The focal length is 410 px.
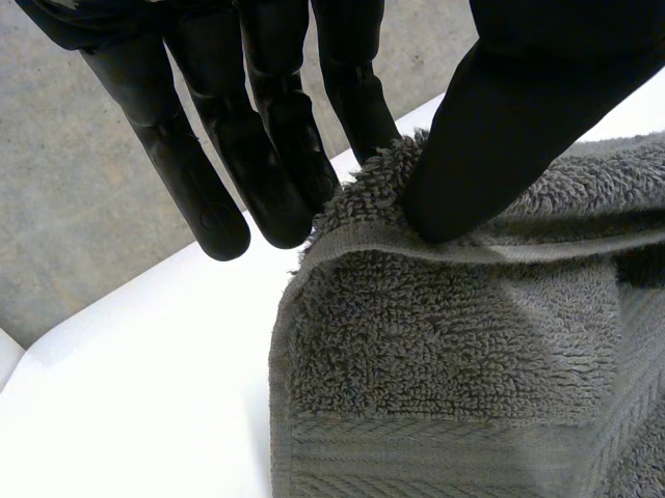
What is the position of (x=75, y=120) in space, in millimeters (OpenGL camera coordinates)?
(-349, 178, -546)

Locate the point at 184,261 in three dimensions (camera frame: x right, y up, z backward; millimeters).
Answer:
(-216, -14, -591)

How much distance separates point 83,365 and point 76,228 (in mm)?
224

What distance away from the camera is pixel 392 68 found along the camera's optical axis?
0.698 m

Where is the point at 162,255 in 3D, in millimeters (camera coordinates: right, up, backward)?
(-267, -5, -636)

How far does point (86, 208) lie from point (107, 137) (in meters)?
0.105

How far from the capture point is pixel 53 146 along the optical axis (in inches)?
21.45

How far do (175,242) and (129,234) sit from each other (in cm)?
6.6

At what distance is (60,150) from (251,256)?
31.1 cm

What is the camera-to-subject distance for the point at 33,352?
21.90 inches

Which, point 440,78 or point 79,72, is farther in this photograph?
point 440,78

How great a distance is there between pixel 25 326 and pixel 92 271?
4.77 inches

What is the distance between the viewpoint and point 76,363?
0.471 metres

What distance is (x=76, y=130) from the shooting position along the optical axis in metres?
0.549

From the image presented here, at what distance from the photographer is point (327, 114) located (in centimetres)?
67.8

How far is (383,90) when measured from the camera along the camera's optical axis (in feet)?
2.307

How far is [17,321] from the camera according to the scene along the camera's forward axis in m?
0.584

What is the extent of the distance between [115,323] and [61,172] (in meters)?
0.226

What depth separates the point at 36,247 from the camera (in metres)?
0.570
